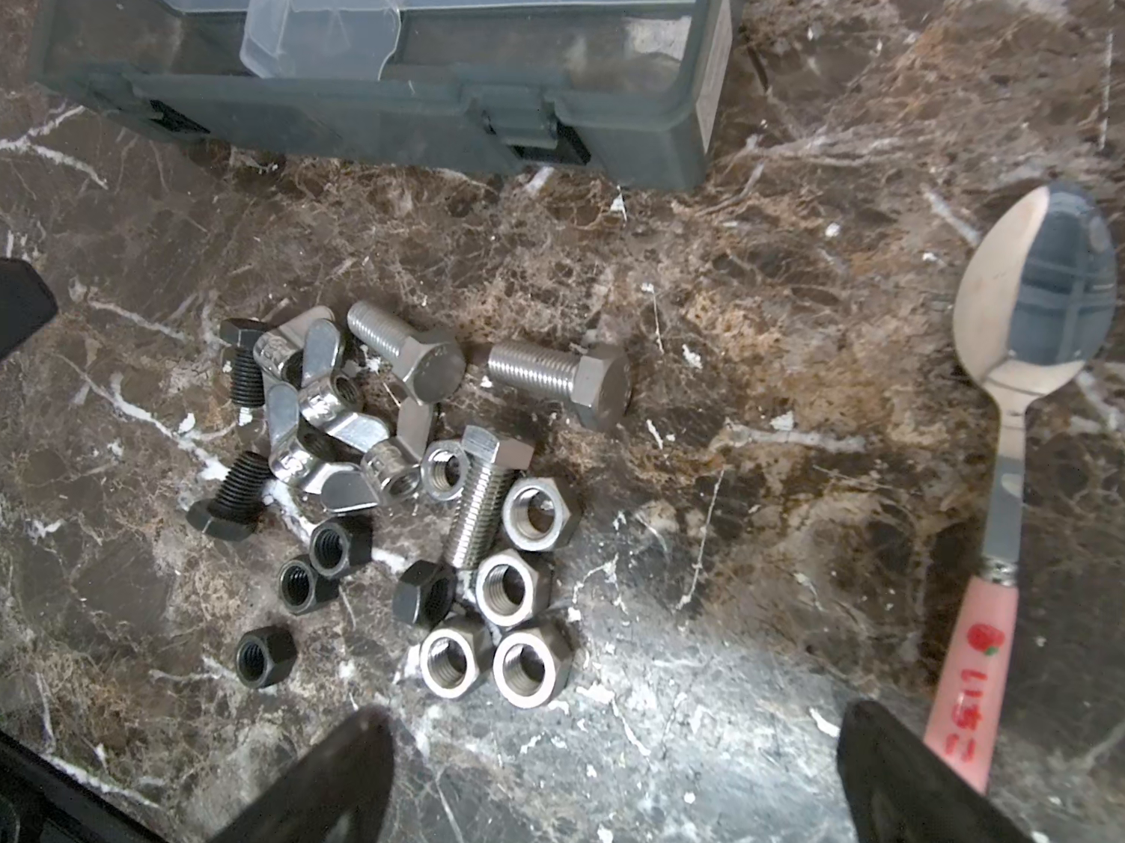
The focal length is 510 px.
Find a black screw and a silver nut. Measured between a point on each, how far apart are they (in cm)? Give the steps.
Black screw: at (242, 331), depth ≈ 22.0 cm
Silver nut: at (541, 497), depth ≈ 18.5 cm
Difference across the image ≈ 15.1 cm
Depth difference = 22.0 - 18.5 = 3.5 cm
Total distance = √(difference across the image² + depth difference²) = √(15.1² + 3.5²) = 15.5 cm
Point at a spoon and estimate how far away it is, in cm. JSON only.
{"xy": [1035, 301], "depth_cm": 12.4}
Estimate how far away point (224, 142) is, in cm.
25.0
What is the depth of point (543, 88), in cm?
14.1
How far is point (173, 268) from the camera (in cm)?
25.6
